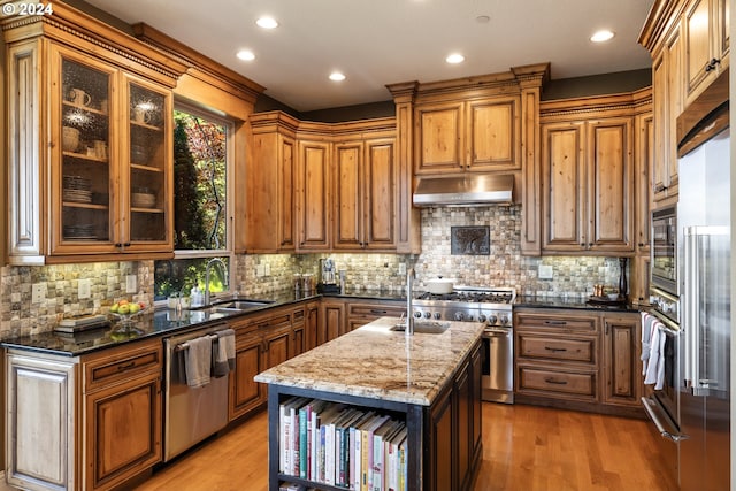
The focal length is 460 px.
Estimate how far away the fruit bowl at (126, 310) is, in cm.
293.4
